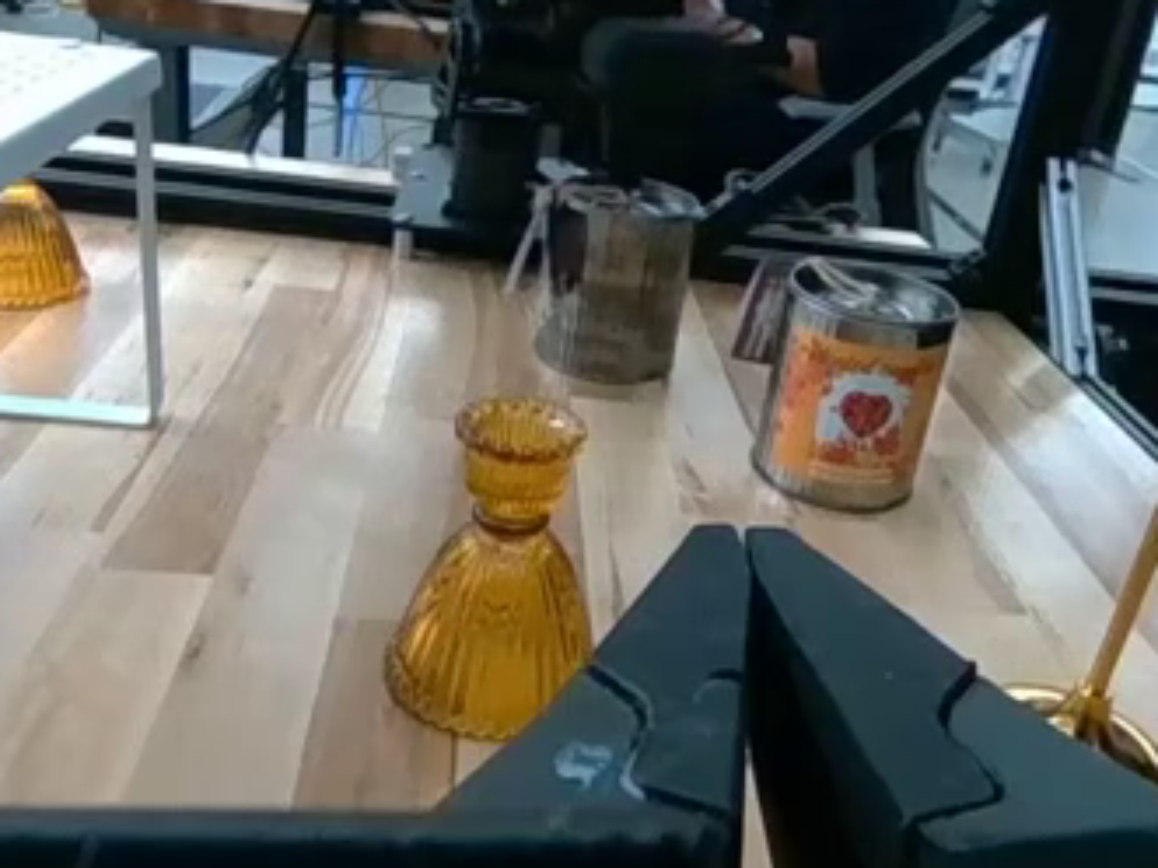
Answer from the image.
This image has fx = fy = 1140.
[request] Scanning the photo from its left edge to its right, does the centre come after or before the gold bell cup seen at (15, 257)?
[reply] after
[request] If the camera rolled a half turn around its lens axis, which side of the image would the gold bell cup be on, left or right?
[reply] right
